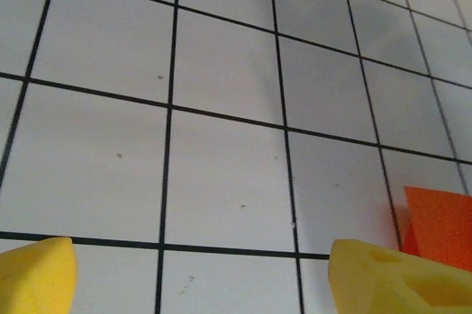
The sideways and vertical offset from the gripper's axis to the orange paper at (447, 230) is 20 cm to the right and 13 cm down.
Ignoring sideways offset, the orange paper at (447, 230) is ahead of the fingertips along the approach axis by 15 cm.
